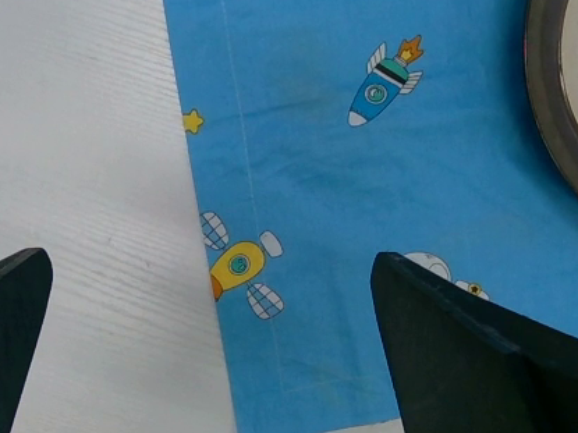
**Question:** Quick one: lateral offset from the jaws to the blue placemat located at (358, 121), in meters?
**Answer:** Right: 0.072 m.

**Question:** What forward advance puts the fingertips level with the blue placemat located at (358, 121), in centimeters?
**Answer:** 13.1 cm.

